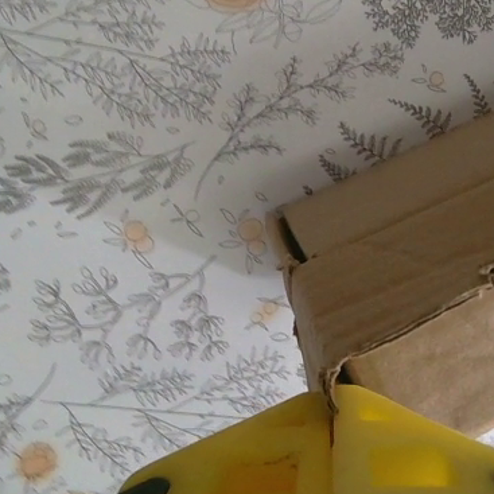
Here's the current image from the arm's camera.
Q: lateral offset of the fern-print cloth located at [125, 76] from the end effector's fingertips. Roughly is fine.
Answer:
Left 10 cm
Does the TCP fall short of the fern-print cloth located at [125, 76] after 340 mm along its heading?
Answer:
No
